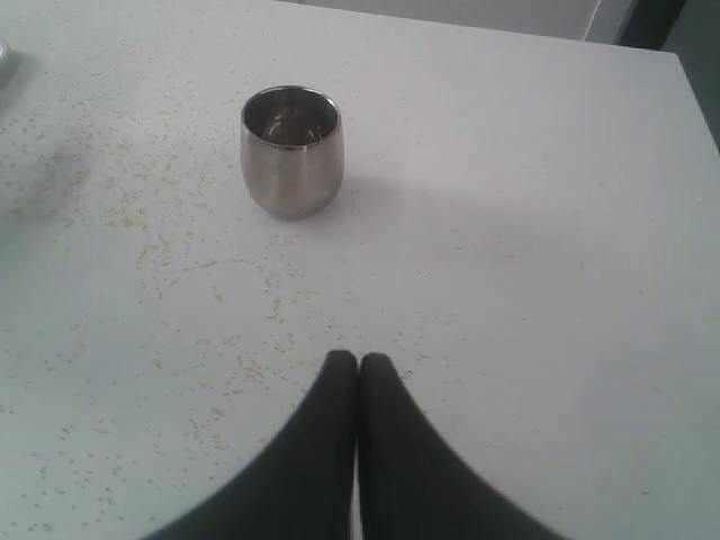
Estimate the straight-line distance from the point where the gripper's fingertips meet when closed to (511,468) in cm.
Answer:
22.4

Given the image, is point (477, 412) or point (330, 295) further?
point (330, 295)

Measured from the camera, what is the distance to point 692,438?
323 mm

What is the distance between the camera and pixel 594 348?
358 millimetres

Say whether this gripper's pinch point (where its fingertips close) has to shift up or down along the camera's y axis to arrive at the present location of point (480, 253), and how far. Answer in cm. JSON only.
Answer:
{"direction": "up", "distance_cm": 2.6}

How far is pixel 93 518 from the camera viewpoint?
0.923ft

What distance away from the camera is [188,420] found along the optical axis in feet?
1.032

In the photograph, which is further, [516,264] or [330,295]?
[516,264]

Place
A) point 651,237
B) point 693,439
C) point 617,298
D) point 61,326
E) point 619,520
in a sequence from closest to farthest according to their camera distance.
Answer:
1. point 619,520
2. point 693,439
3. point 61,326
4. point 617,298
5. point 651,237

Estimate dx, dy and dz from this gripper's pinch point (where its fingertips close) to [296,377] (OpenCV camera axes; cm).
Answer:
(-3.7, 4.7, 21.4)

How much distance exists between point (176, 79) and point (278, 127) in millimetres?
173

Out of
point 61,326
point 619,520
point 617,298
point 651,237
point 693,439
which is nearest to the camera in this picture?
point 619,520

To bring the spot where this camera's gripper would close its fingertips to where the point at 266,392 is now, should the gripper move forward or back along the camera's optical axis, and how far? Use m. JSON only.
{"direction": "forward", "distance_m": 0.207}

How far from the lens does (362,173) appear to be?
449 mm

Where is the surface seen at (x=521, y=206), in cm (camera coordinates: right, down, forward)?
(12.7, -3.1, 43.5)

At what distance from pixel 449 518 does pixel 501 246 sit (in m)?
0.359

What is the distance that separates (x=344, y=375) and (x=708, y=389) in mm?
330

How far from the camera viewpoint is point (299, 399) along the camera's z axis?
32.5 cm

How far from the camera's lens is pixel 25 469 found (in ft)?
0.963

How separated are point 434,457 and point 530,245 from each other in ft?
1.159

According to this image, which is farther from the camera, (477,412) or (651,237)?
(651,237)

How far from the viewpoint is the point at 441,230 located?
41.5cm

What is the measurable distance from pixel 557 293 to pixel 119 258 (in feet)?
0.990

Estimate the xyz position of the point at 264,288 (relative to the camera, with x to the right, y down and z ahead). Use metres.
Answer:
(-0.063, 0.029, 0.373)

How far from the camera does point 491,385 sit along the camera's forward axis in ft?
1.107

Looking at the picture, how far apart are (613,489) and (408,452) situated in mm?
279

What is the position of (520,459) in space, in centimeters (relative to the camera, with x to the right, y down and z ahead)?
(9.0, 11.8, 31.0)
